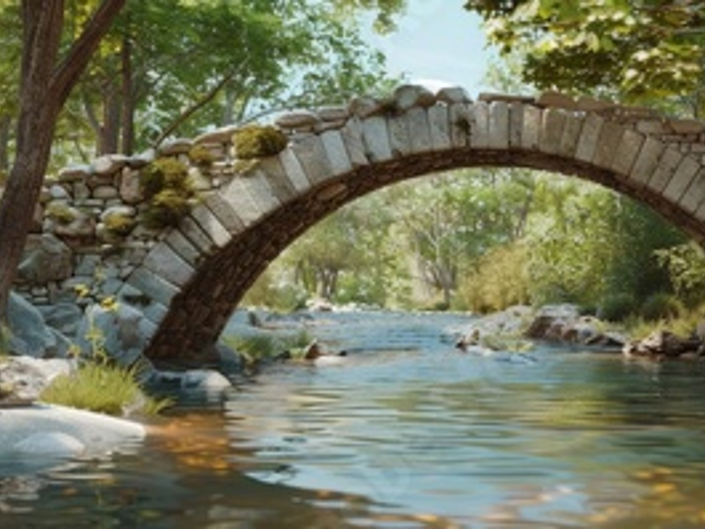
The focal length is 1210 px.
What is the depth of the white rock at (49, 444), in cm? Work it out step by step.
Endpoints: (13, 444), (86, 448)
Physical size: about 35.6 cm
Apparent size = sqrt((86 - 13)^2 + (448 - 444)^2) = 73 px
Distance = focal length * physical size / apparent size = 1210 * 35.6 / 73 = 590.1 cm
